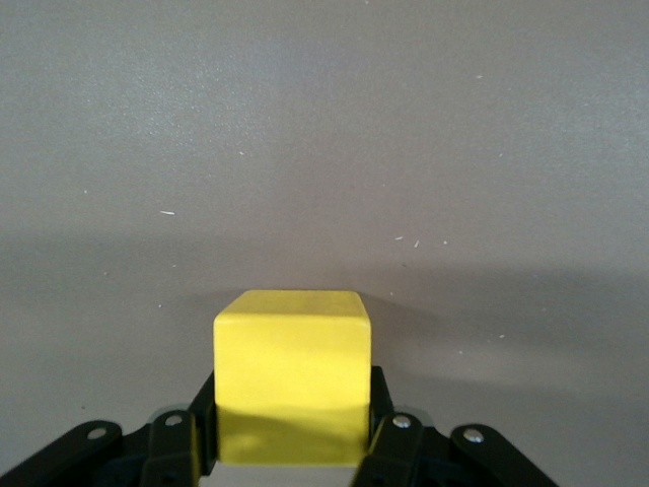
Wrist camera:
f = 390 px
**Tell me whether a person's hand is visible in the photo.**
No, no hand is visible.

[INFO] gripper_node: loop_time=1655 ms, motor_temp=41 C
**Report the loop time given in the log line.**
1655 ms

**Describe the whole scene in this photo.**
A bright yellow block with slightly rounded edges sits between two black gripper fingers at the bottom of the view. Behind it is a plain grey surface scattered with small pale specks. Soft shadows fall across the surface and the lower part of the block.

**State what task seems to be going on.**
Gripping a yellow block

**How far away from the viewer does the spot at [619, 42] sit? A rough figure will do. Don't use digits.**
Fifteen centimetres

